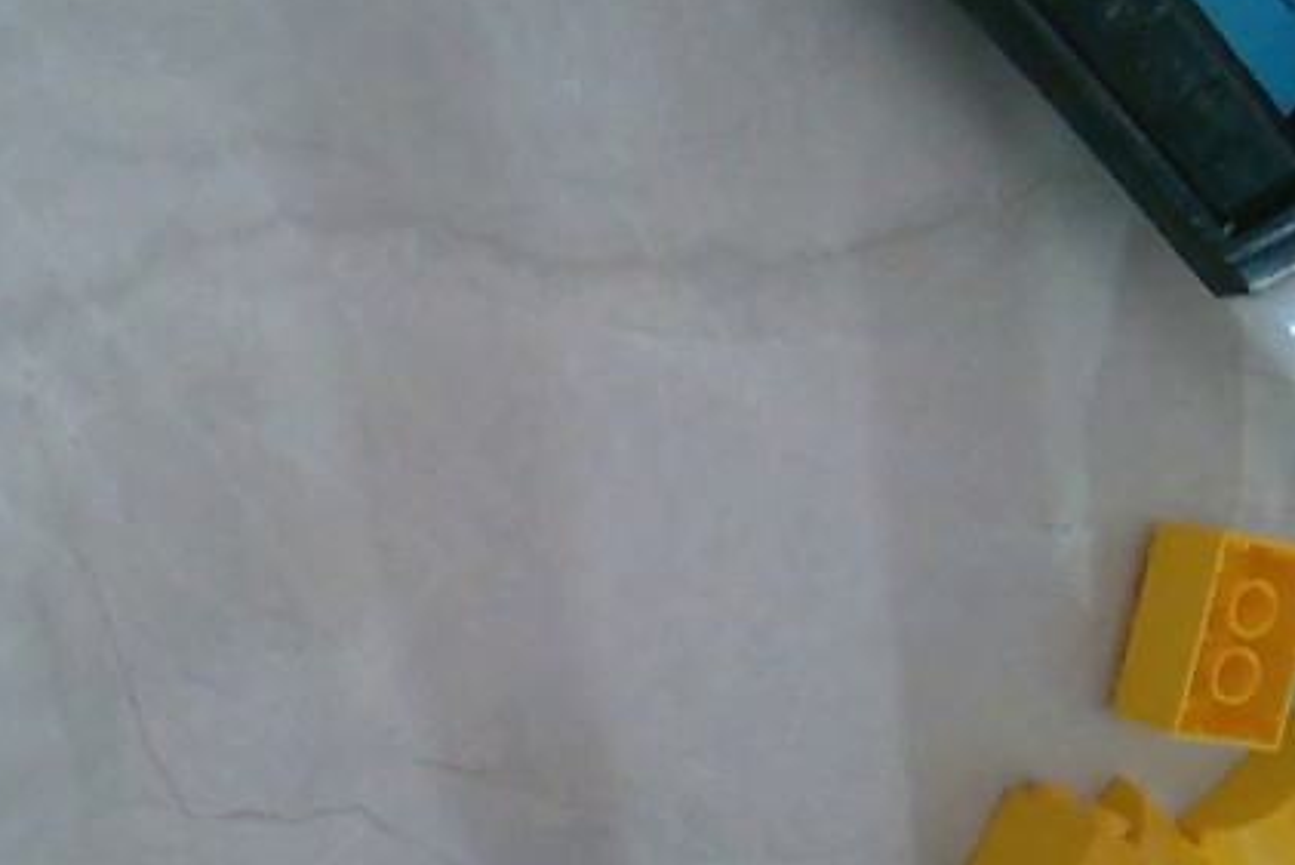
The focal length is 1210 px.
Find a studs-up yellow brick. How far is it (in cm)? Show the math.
Position in the image: (1225, 611)
Edge pixels: (1194, 736), (1244, 533)
Size in pixels = sqrt((1244 - 1194)^2 + (736 - 533)^2) = 209 px
Real size: about 4.8 cm
Depth = focal length * real size / size in pixels = 1210 * 4.8 / 209 = 27.8 cm
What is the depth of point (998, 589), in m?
0.281
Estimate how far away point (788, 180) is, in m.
0.253
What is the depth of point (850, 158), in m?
0.256
